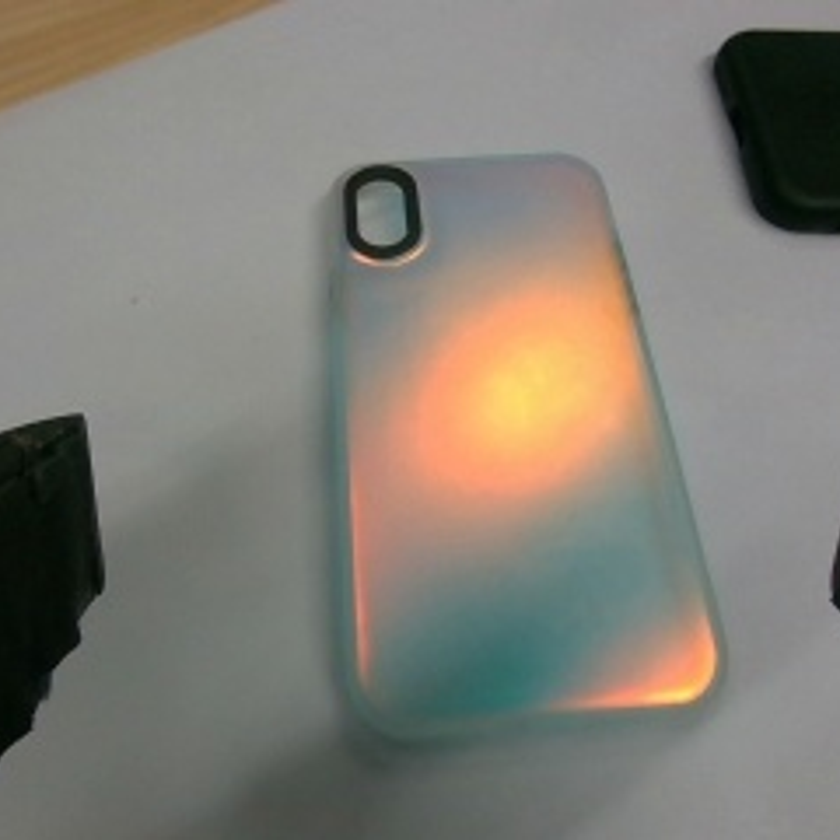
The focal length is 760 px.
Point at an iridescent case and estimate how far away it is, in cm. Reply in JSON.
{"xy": [526, 600], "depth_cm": 16.0}
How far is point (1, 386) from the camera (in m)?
0.182
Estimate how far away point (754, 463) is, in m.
0.175
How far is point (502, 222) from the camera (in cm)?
20.8
